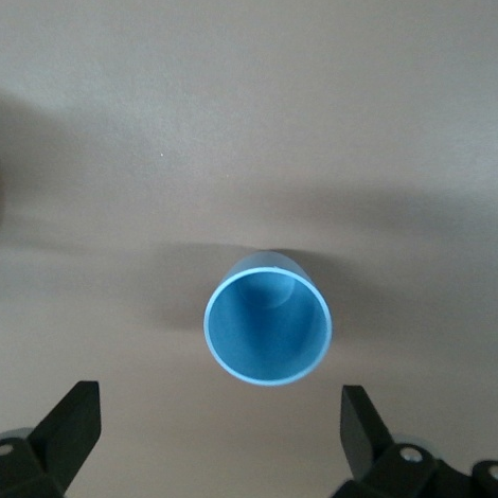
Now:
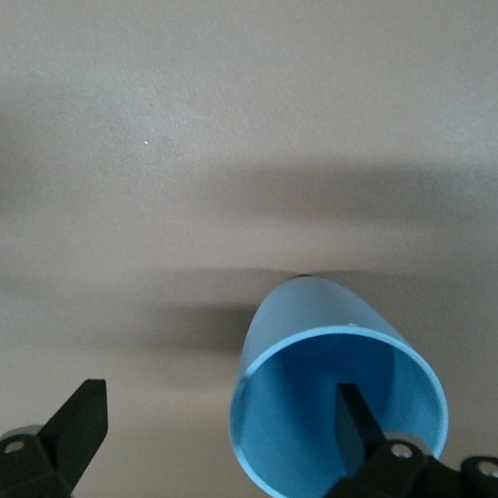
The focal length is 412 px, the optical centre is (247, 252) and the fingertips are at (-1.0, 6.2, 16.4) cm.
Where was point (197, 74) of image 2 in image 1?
[199, 111]
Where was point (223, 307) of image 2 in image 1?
[208, 270]
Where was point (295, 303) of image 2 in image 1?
[252, 262]
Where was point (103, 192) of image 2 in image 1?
[130, 187]
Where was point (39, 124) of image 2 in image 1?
[90, 139]
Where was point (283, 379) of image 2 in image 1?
[239, 304]
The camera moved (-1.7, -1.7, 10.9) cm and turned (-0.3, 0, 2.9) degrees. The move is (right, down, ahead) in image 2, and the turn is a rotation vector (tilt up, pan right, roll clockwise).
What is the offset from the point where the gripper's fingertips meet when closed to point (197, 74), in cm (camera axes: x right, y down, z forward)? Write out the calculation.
Match in image 1: (199, 111)
Lens distortion: small
Without the rotation = (199, 111) rotated by (0.3, 0, -2.9) degrees = (192, 111)
Disparity in y = 111 - 74 = 37 px
Pixels from centre = 111 - 252 = -141 px
Depth = (focal length × move down - pixels from centre × move ahead) / disparity = (412 × (-1.7) - (-141) × 10.9) / 37 = (-700.4 - (-1536.9)) / 37 = 836.5 / 37 = 22.6 cm
Right of the camera = (x - centre x) × depth / focal length = (197 - 247) × 22.6 / 412 = -2.7 cm
Down from the camera = (y - centre y) × depth / focal length = (74 - 252) × 22.6 / 412 = -9.8 cm
From the fingertips = (right, down, depth) - fingertips = (-2.7, -9.8, 22.6) - (-1.0, 6.2, 16.4) = (-1.7, -16.0, 6.2) cm
Is that point where the fingertips would close? no
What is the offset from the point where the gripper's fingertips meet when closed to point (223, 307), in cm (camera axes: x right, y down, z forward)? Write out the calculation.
Match in image 1: (208, 270)
Lens distortion: small
Without the rotation = (208, 270) rotated by (0.3, 0, -2.9) degrees = (209, 270)
Disparity in y = 270 - 307 = -37 px
Pixels from centre = 270 - 252 = 18 px
Depth = (focal length × move down - pixels from centre × move ahead) / disparity = (412 × (-1.7) - 18 × 10.9) / (-37) = (-700.4 - 196.2) / (-37) = -896.6 / (-37) = 24.2 cm
Right of the camera = (x - centre x) × depth / focal length = (223 - 247) × 24.2 / 412 = -1.4 cm
Down from the camera = (y - centre y) × depth / focal length = (307 - 252) × 24.2 / 412 = 3.2 cm
From the fingertips = (right, down, depth) - fingertips = (-1.4, 3.2, 24.2) - (-1.0, 6.2, 16.4) = (-0.4, -3.0, 7.8) cm
Is that point where the fingertips would close? no
